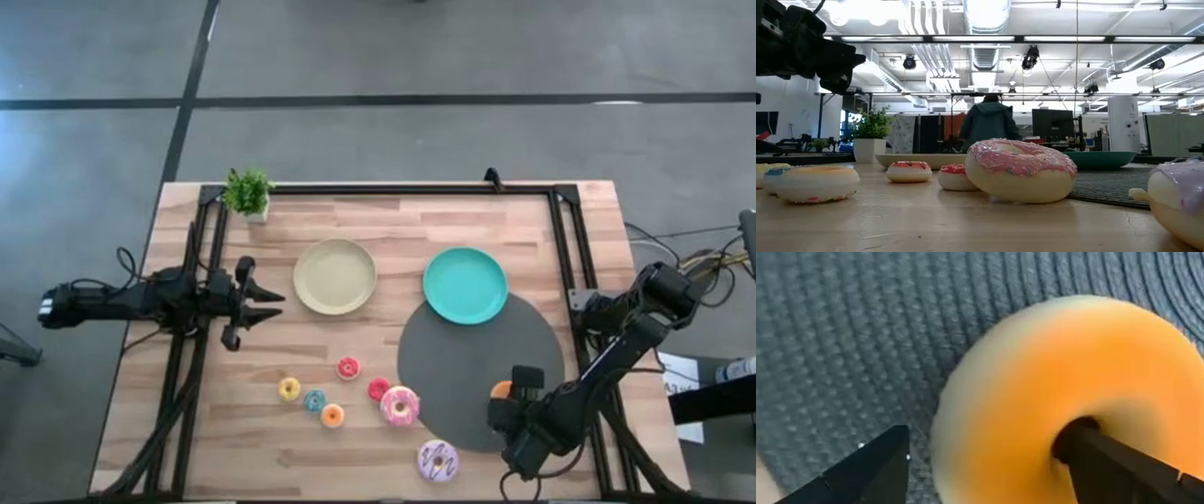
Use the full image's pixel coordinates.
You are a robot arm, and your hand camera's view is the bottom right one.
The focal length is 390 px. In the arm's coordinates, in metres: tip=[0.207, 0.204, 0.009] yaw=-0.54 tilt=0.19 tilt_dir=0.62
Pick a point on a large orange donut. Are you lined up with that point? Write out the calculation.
Large orange donut: at (1027, 430)
Going straight down, the gripper lands at: (996, 447)
Error right in the picture ~ 0.006 m
Error up in the picture ~ 0.008 m
Picture right, in the arm's axes = (cos(yaw), sin(yaw)) = (cos(-0.54), sin(-0.54)) = (0.858, -0.514)
Picture up, in the arm's axes = (-sin(yaw), cos(yaw)) = (0.514, 0.858)
Move = error right * picture right + error up * picture up = 0.006 * (0.858, -0.514) + 0.008 * (0.514, 0.858) = (0.009, 0.004) m
Target = tip + move = (0.207, 0.204) + (0.009, 0.004) = (0.216, 0.208) m
Distance to move = sqrt(0.009**2 + 0.004**2) = 0.010 m
Lined up (within 0.02 m)? 0.010 < 0.02, so yes
